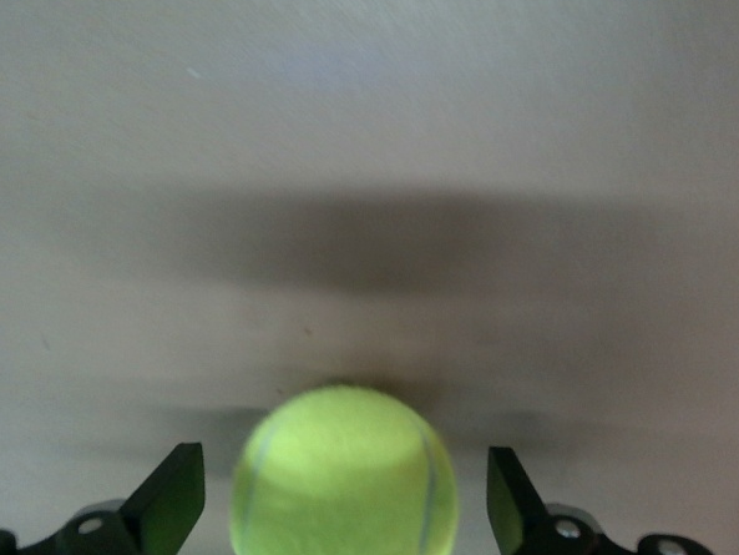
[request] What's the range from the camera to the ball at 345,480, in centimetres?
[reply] 13.0 cm.
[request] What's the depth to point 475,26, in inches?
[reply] 5.0 in.
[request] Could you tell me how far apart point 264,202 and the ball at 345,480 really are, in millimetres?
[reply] 84 mm.
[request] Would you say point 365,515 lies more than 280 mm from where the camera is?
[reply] No.
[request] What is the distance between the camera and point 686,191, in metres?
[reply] 0.136 m.
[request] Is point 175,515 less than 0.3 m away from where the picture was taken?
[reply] Yes.
